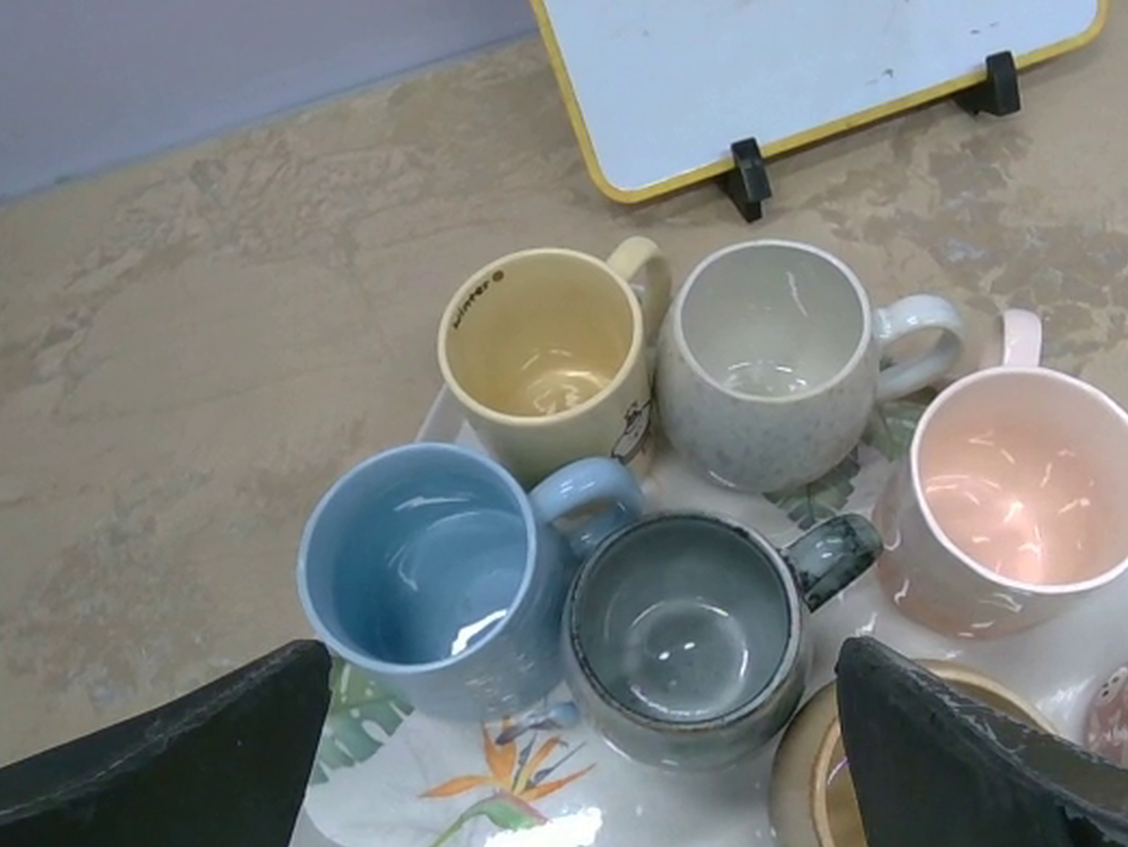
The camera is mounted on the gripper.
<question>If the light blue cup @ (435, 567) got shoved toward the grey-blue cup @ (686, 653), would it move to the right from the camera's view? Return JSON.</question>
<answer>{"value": "yes"}</answer>
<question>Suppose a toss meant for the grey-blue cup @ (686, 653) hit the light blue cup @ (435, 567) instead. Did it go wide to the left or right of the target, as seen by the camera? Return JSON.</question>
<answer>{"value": "left"}</answer>
